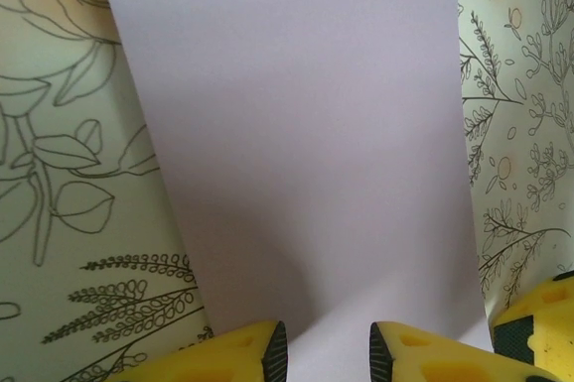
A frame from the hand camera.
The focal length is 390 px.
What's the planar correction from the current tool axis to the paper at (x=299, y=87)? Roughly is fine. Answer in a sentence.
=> For a straight-on approach to the paper at (x=299, y=87), shift the end effector 7 millimeters to the left and 55 millimeters up.
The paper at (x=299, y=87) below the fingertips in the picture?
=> No.
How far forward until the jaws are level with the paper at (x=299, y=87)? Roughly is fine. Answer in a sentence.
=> In the gripper's forward direction, the gap from the tips to the paper at (x=299, y=87) measures 23 millimeters.
